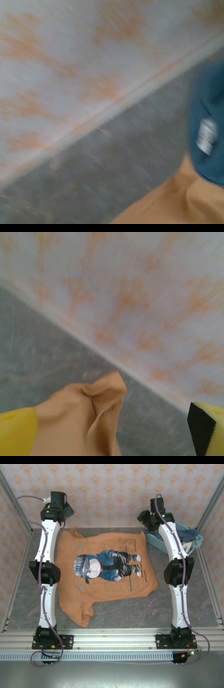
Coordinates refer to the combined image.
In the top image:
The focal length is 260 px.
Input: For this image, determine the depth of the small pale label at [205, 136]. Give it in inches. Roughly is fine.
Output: Approx. 6 inches
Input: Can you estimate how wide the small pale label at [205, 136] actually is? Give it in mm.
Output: Approx. 11 millimetres
